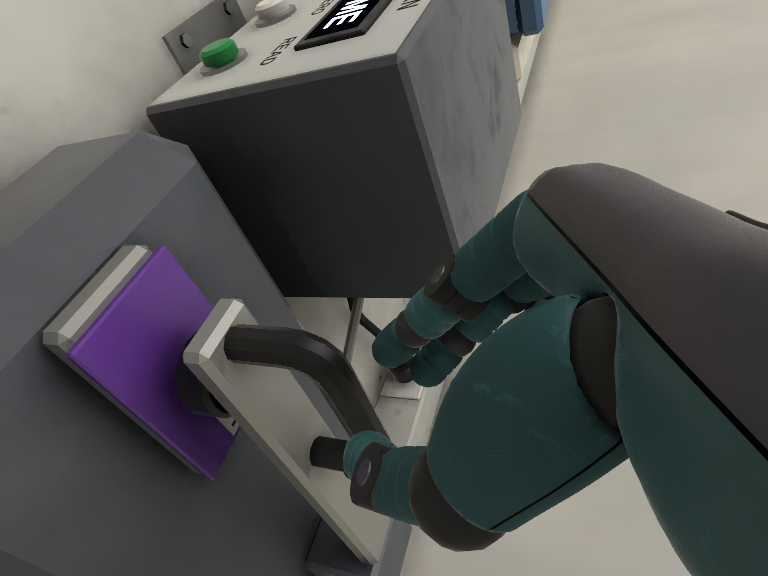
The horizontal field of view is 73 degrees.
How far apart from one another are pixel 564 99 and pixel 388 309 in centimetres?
74.5

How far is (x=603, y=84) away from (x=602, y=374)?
1221mm

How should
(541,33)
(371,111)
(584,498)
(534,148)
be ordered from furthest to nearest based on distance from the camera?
1. (541,33)
2. (534,148)
3. (584,498)
4. (371,111)

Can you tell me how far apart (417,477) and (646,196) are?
0.232 feet

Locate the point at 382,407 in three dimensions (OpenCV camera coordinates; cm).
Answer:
(-0.2, 14.4, 62.3)

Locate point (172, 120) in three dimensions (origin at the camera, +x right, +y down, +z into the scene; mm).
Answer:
(-122, -96, 297)

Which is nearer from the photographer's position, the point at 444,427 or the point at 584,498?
the point at 444,427

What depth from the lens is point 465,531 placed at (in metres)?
0.10

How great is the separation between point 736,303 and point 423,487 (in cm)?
6.7

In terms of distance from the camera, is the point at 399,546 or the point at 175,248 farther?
the point at 399,546

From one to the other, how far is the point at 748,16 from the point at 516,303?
1.36 m

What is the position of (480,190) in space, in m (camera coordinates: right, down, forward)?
(0.065, -0.065, 0.346)

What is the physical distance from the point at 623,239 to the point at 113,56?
13.14 inches

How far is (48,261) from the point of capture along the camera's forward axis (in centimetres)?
19.0

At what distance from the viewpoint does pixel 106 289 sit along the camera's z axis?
0.611ft

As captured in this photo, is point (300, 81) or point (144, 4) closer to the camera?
point (300, 81)

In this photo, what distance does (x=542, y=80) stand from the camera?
122.0 cm

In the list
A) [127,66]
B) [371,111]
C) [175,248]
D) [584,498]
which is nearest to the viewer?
[175,248]

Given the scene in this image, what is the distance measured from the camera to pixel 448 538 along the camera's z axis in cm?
10.1

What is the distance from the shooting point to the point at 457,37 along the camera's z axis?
0.984 feet

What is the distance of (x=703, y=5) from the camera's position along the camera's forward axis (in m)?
1.23

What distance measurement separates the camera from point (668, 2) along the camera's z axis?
4.279ft

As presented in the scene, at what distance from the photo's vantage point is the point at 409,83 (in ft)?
0.78
